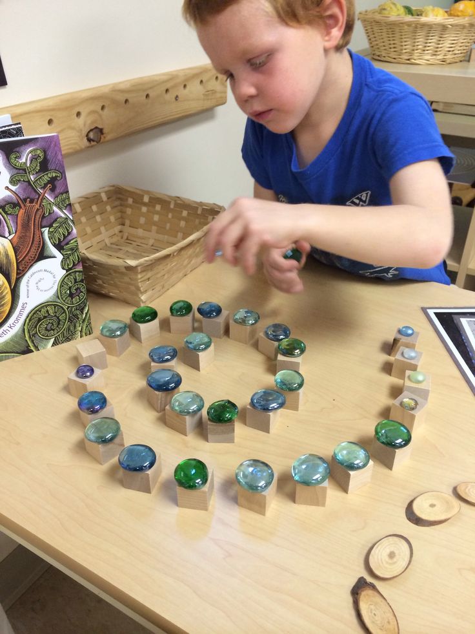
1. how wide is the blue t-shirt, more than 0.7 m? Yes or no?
No.
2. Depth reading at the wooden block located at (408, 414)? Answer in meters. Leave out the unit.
0.770
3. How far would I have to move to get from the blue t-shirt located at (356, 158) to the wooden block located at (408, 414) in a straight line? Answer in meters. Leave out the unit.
0.383
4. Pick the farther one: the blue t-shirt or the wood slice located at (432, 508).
blue t-shirt
